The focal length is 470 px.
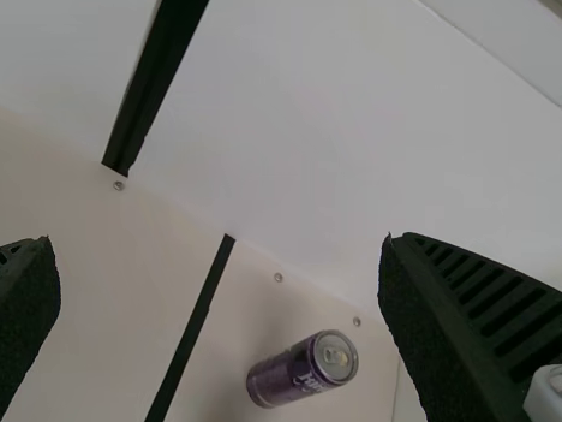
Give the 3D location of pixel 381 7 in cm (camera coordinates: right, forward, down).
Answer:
(8.3, 39.8, -16.9)

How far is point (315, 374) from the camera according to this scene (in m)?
0.469

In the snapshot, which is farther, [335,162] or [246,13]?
[335,162]

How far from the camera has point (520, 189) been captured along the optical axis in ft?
1.632

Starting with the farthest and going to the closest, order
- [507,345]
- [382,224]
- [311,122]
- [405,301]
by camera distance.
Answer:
[382,224]
[311,122]
[405,301]
[507,345]

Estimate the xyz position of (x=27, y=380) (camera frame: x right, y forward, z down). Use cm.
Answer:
(-25.7, 45.7, 17.1)

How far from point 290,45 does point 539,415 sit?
41.9 centimetres

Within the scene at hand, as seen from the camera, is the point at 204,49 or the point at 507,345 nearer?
the point at 507,345

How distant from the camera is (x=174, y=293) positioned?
23.06 inches

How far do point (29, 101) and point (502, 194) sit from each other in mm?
562

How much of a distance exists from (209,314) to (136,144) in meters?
0.233

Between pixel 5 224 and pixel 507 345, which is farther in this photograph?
pixel 5 224

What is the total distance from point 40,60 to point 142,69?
0.431 ft

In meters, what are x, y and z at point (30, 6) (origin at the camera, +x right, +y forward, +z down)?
(-0.259, 0.473, -0.212)

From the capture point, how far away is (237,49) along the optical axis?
456mm

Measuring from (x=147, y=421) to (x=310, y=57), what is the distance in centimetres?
41.2

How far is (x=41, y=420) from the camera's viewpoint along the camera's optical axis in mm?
447

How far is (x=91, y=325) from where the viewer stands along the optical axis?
51.6 centimetres

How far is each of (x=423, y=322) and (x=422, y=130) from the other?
41.1 centimetres

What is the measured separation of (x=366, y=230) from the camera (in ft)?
1.952

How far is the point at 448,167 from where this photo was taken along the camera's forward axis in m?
0.497

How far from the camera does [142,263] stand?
584mm

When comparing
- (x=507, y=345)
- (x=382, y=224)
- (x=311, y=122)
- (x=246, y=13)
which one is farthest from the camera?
(x=382, y=224)
